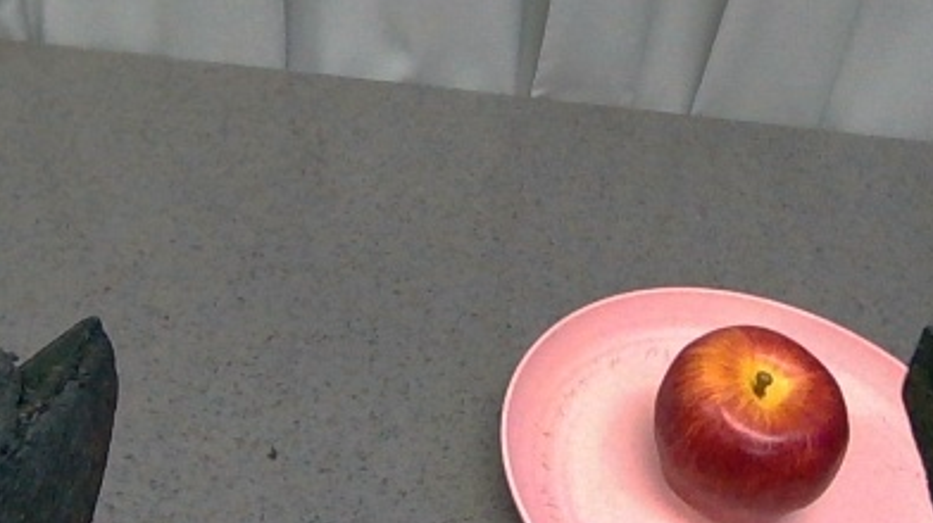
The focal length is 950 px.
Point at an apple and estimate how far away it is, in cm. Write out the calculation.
Pixel: (753, 421)
Edges: (694, 508), (801, 347)
Apparent size = sqrt((801 - 694)**2 + (508 - 347)**2) = 193 px
Real size ~ 8.3 cm
Depth = focal length * real size / apparent size = 950 * 8.3 / 193 = 40.9 cm
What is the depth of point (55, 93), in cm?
72.4
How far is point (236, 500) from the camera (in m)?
0.424
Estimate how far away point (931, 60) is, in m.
0.704
